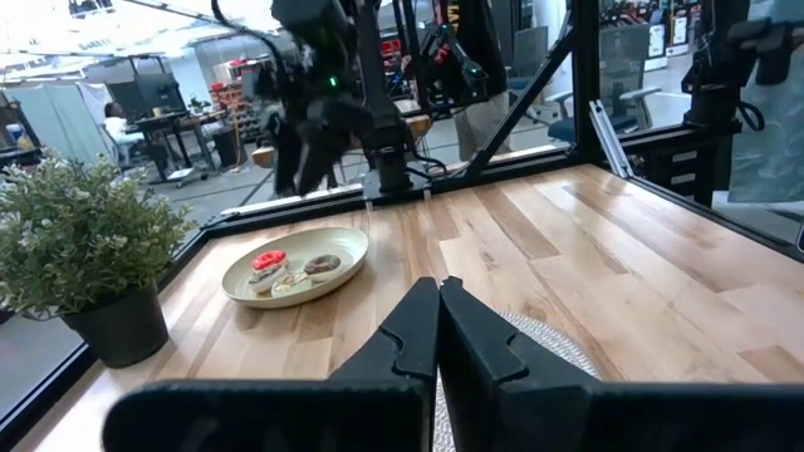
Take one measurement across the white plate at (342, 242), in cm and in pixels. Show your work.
True span ≈ 19.5 cm
Opposite edges: (223, 291), (367, 246)
Span in pixels = sqrt((367 - 223)^2 + (291 - 246)^2) = 151 px
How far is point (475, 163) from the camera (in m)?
0.79
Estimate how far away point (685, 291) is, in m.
0.37
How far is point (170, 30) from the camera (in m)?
3.72
